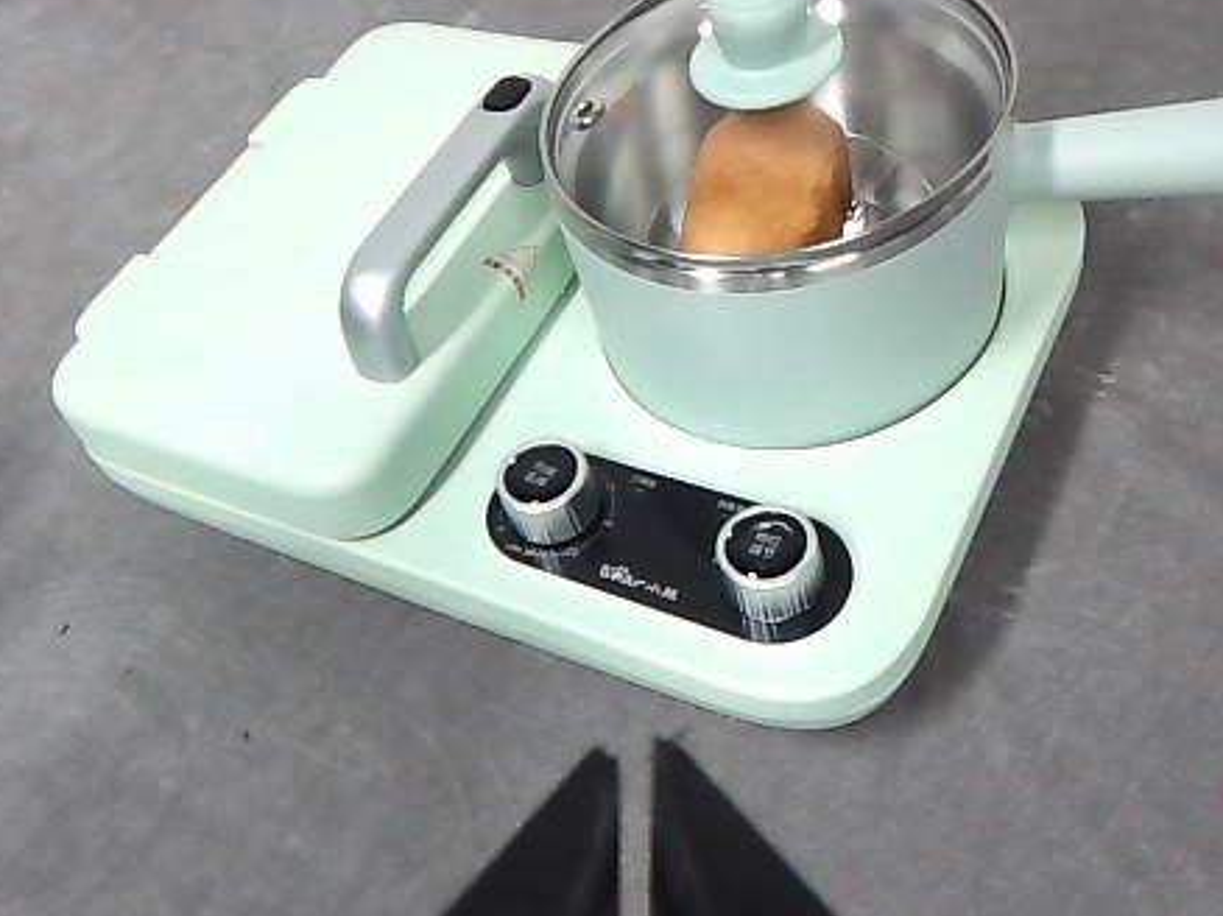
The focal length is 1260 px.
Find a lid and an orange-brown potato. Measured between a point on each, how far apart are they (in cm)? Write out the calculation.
Lid: pixel (894, 51), depth ≈ 43.3 cm
Orange-brown potato: pixel (769, 177), depth ≈ 40.6 cm
Gap in the image plane ≈ 6.7 cm
Depth gap = 43.3 - 40.6 = 2.7 cm
Distance = sqrt(gap in the image plane^2 + depth gap^2) = sqrt(6.7^2 + 2.7^2) = 7.2 cm
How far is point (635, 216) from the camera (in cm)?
44.4
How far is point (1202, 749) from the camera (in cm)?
40.3
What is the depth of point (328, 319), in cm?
48.0
